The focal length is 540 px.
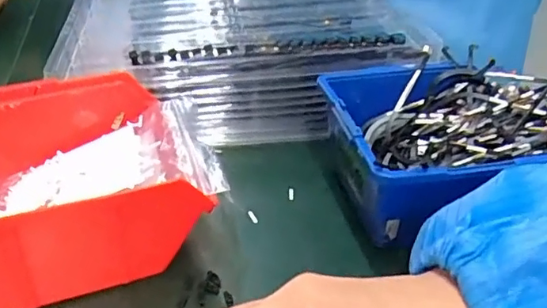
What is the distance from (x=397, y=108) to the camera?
36.7cm

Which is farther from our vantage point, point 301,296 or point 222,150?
point 222,150

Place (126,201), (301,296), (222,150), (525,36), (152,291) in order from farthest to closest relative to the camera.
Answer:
(525,36), (222,150), (152,291), (126,201), (301,296)

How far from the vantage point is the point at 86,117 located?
13.51 inches

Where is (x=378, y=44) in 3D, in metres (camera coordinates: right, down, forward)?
(0.074, -0.077, 0.397)

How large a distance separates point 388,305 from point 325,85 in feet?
0.563

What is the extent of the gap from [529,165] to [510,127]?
0.063 meters

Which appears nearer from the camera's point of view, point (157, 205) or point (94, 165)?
point (157, 205)

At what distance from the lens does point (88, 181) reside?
30.7 centimetres

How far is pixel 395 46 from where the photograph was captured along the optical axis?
396mm

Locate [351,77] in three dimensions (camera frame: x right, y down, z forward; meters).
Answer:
(0.049, -0.049, 0.354)

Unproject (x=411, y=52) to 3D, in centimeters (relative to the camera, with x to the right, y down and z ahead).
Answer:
(9.5, -7.0, 39.2)

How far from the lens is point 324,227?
0.326 meters

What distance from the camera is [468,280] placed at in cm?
21.6

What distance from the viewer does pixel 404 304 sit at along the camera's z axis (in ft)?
0.674

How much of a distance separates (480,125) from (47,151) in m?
0.269

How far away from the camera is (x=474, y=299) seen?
0.689 ft

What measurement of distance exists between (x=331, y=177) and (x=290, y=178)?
0.027 meters

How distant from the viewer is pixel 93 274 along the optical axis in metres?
0.266

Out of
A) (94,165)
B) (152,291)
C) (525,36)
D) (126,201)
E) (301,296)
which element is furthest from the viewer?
(525,36)

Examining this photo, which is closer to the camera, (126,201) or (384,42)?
(126,201)

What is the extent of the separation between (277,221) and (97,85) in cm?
14.1

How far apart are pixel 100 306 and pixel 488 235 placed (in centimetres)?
18.7
